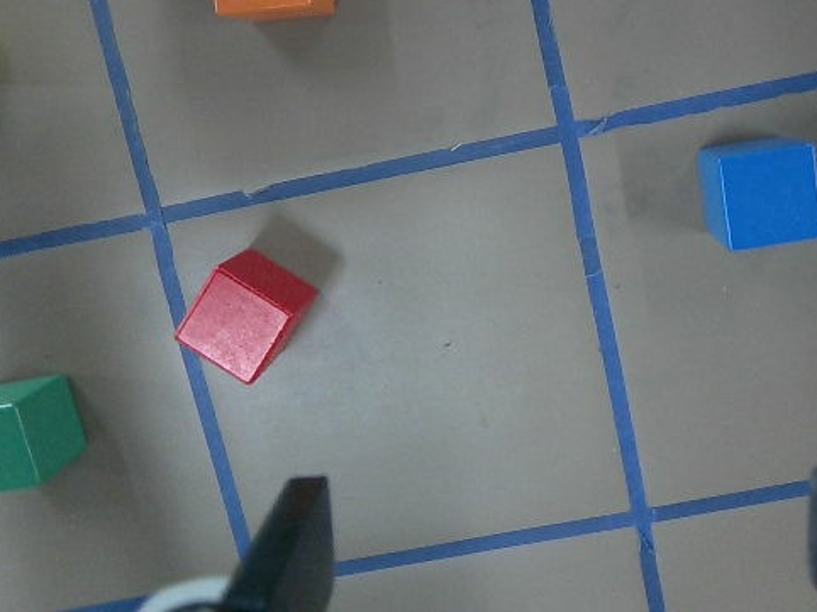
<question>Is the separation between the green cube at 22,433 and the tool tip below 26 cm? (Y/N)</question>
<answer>N</answer>
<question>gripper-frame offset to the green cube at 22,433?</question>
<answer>27.9 cm left, 9.7 cm down and 26.1 cm forward</answer>
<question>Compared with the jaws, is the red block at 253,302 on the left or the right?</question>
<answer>Left</answer>
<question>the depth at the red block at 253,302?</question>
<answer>41.6 cm</answer>
